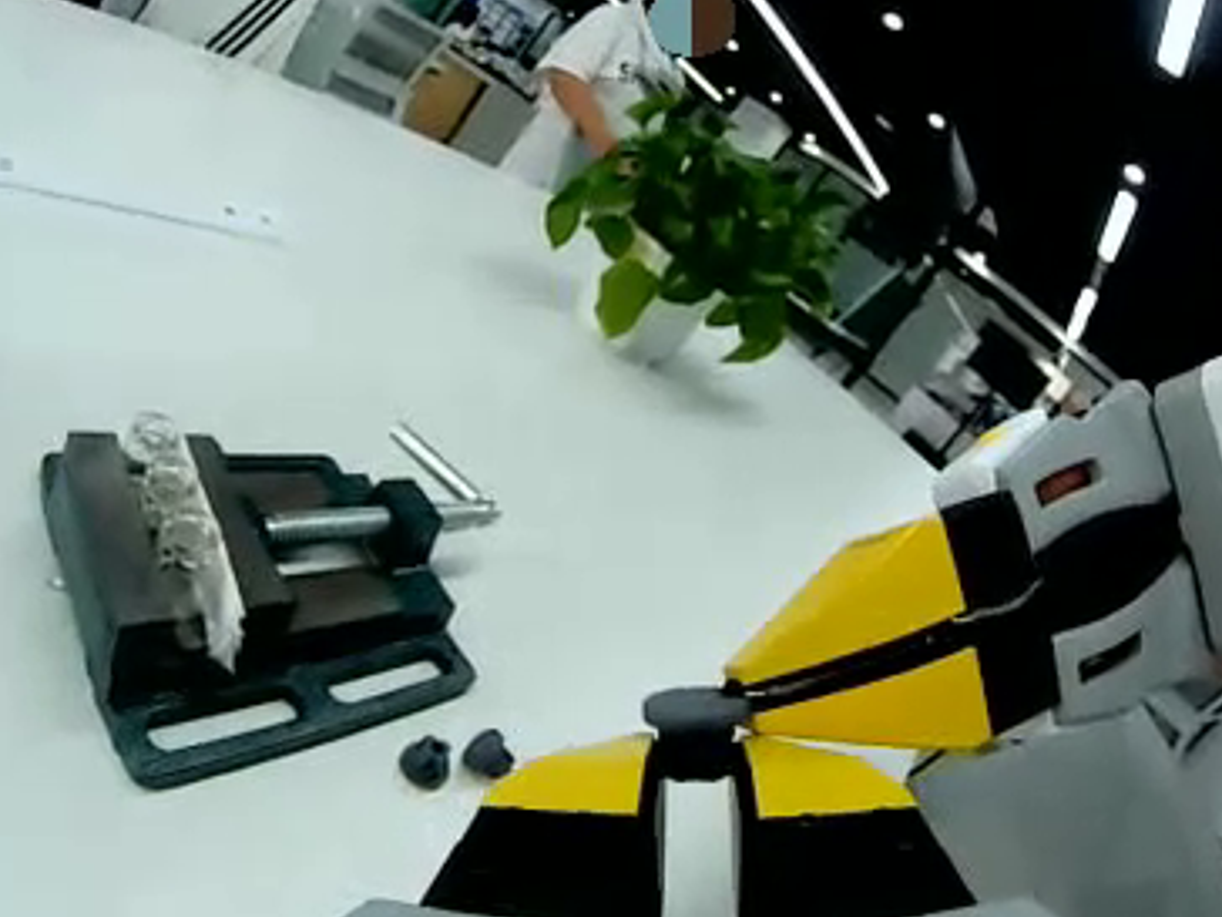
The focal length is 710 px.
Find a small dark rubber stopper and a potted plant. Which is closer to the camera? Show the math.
Small dark rubber stopper: pixel (424, 760), depth ≈ 21.6 cm
Potted plant: pixel (713, 233), depth ≈ 77.1 cm
Depths: 21.6 < 77.1
Answer: small dark rubber stopper
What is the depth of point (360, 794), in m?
0.20
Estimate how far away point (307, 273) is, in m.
0.47
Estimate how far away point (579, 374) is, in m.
0.69
